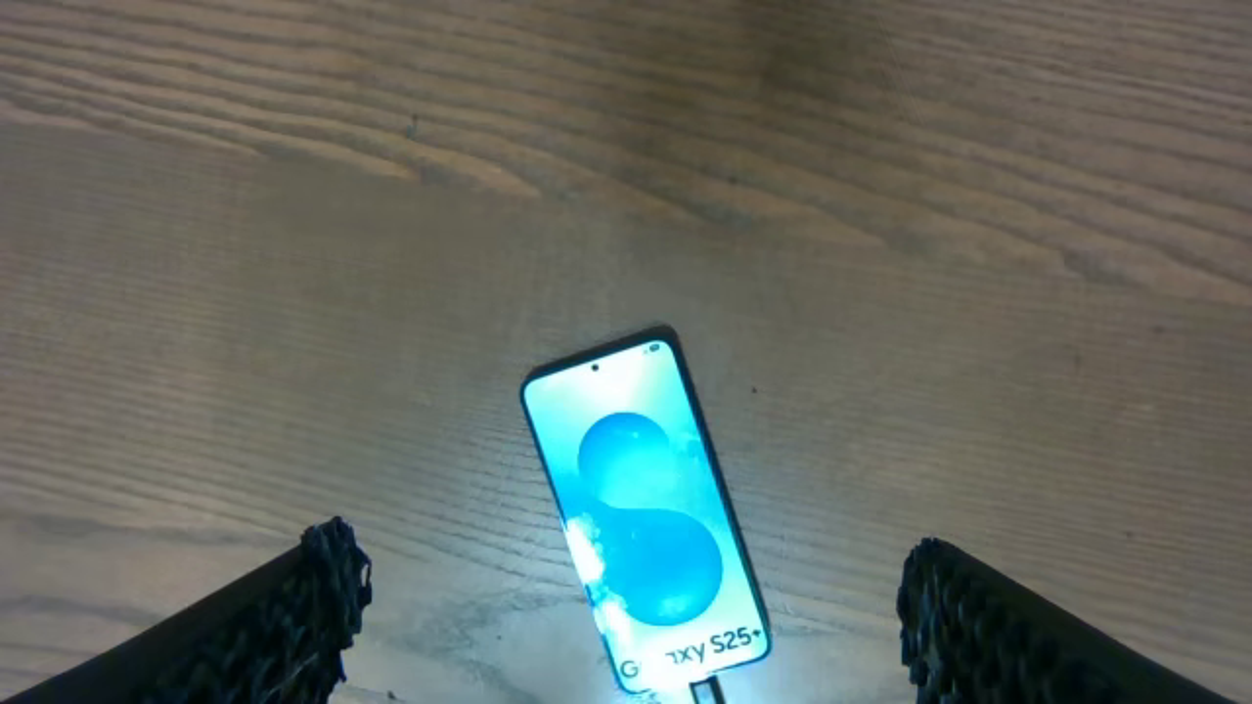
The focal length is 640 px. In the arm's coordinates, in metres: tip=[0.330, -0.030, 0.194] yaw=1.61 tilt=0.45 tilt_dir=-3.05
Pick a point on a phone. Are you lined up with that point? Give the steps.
Phone: at (619, 429)
Where the gripper would land: (637, 422)
Error right in the picture ~ -0.008 m
Error up in the picture ~ -0.004 m
Picture right, in the arm's axes = (cos(yaw), sin(yaw)) = (cos(1.61), sin(1.61)) = (-0.039, 0.999)
Picture up, in the arm's axes = (-sin(yaw), cos(yaw)) = (-0.999, -0.039)
Move = error right * picture right + error up * picture up = -0.008 * (-0.039, 0.999) + (-0.004) * (-0.999, -0.039) = (0.004, -0.008) m
New position = tip + move = (0.330, -0.030) + (0.004, -0.008) = (0.334, -0.038) m
Distance to move = sqrt(0.004**2 + (-0.008)**2) = 0.009 m
Lined up (within 0.02 m)? 0.009 < 0.02, so yes
